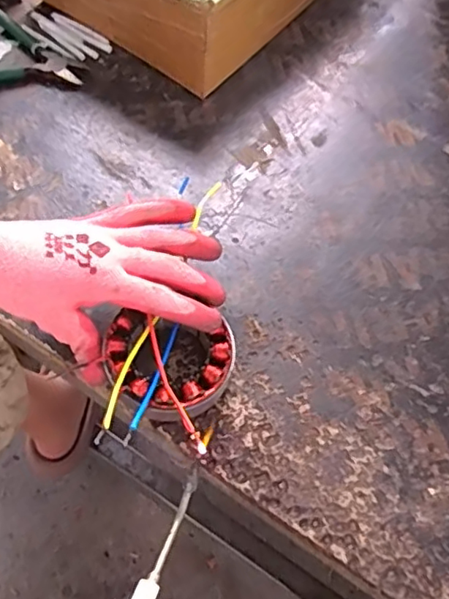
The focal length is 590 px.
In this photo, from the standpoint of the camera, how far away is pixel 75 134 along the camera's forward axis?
52.0cm

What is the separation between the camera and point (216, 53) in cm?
52.2

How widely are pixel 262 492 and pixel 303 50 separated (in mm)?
426

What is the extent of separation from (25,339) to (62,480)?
56.9cm

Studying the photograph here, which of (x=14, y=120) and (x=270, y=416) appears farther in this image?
(x=14, y=120)

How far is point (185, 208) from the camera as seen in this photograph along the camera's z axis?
41.0cm

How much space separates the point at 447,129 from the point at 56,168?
13.80 inches

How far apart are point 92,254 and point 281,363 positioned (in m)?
0.158

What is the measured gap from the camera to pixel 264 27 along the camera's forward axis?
1.852 ft

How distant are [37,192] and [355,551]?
1.195 feet

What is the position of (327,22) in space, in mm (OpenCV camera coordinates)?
(103, -274, 610)

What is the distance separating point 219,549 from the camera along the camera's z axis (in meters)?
0.862

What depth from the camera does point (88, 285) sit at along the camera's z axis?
0.366m

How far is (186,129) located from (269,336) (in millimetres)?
210

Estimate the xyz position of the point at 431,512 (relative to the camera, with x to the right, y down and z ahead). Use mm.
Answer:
(137, 141, 381)

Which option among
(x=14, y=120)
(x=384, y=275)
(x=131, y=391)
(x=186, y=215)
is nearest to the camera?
(x=131, y=391)

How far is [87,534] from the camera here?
882mm

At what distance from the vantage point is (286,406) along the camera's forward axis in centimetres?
41.2

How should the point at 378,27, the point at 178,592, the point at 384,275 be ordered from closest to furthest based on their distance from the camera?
the point at 384,275 < the point at 378,27 < the point at 178,592

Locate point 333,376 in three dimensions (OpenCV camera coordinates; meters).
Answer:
(0.080, 0.056, 0.427)

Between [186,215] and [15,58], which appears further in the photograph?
[15,58]

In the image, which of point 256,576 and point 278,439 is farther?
point 256,576

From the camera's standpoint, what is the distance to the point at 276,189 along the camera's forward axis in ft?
1.660
